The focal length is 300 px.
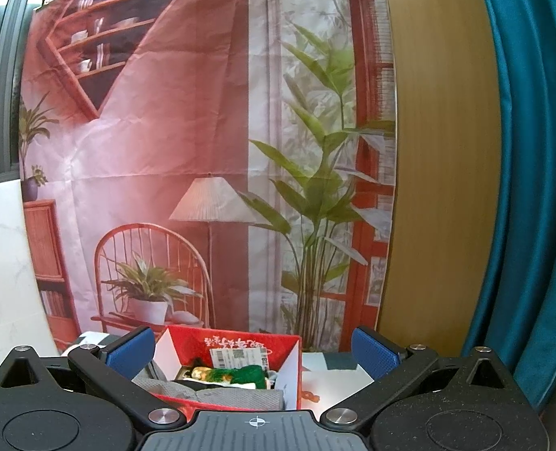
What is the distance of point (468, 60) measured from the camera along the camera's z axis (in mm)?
622

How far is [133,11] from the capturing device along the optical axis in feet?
2.270

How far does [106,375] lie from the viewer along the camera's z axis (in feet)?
0.207

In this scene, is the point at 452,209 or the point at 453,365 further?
the point at 452,209

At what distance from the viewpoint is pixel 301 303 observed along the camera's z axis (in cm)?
87.2

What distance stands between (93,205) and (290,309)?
27.69 inches

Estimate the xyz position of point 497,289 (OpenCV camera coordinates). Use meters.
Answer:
(0.558, 0.140, 0.600)

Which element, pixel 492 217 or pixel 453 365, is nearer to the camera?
pixel 453 365

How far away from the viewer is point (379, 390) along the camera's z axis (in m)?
0.064

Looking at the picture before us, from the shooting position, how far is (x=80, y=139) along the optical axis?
786 millimetres

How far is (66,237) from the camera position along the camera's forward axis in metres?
0.859

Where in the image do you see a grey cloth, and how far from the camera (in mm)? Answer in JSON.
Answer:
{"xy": [235, 397], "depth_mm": 467}

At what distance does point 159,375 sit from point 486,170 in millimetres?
954

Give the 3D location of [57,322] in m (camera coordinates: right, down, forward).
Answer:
(-0.892, 0.376, 0.940)

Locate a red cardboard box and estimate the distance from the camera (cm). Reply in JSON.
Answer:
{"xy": [223, 342], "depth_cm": 63.7}

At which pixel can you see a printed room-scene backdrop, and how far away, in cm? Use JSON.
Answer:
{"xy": [187, 156], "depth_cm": 79.2}

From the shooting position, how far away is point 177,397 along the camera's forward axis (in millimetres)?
444

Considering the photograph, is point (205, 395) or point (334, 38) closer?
point (205, 395)

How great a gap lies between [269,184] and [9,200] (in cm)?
111.5

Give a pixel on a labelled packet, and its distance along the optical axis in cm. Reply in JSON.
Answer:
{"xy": [239, 357], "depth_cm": 64.1}

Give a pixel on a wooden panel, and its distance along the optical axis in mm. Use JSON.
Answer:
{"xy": [438, 177], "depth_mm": 730}

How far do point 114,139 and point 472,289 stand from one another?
1.134 m
